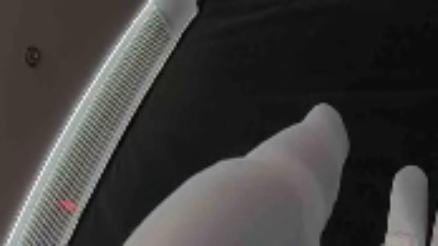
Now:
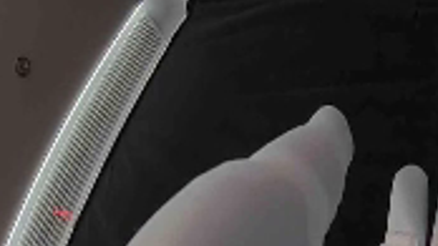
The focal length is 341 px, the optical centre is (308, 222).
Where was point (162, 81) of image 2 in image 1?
[171, 77]
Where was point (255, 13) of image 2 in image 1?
[265, 14]
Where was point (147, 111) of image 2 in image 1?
[155, 106]
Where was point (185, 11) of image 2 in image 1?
[195, 8]
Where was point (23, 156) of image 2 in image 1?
[31, 146]
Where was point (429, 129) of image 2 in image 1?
[436, 139]
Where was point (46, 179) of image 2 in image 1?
[53, 169]
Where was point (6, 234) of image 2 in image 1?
[11, 222]
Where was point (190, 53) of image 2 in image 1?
[199, 51]
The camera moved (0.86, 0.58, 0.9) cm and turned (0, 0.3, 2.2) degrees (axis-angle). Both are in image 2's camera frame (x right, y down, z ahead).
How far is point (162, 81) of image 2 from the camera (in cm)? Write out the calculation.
Match in image 1: (171, 77)
Lens distortion: too large to triangulate
Estimated depth ≈ 134.6 cm
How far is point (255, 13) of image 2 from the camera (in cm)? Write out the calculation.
Match in image 1: (265, 14)
Lens distortion: too large to triangulate
Estimated depth ≈ 126.7 cm
